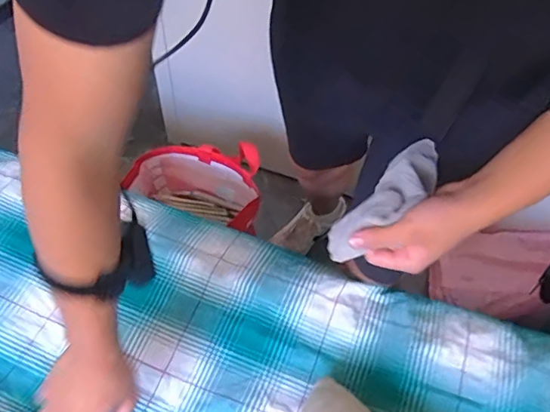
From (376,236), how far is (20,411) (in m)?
0.48

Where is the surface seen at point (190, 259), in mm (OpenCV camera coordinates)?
(-122, 77, 713)

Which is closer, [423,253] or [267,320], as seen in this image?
[423,253]

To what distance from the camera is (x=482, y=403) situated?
0.61 metres

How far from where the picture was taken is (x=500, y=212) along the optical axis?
0.44 metres

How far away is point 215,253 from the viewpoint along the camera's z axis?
72.2cm

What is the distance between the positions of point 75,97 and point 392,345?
1.666 feet

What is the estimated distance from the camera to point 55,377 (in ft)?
1.66

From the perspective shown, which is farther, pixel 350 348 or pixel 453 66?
pixel 350 348

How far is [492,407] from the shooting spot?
0.61 metres

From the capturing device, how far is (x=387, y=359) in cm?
64.5

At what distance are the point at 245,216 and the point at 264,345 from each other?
0.31 metres

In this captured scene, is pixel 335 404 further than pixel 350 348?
No

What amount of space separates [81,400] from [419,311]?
0.44m

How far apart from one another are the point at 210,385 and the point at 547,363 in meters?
0.43

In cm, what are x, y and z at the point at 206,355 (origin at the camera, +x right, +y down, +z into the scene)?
(-8.9, 19.4, 64.6)

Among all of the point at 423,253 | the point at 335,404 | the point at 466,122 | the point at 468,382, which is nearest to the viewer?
the point at 423,253

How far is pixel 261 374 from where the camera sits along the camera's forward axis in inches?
24.97

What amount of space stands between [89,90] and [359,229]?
275 millimetres

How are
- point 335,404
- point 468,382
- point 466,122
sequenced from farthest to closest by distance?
point 468,382 → point 335,404 → point 466,122

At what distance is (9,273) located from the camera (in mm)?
701

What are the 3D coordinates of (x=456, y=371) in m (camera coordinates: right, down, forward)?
(0.231, 0.211, 0.630)

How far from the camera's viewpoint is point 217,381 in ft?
2.06
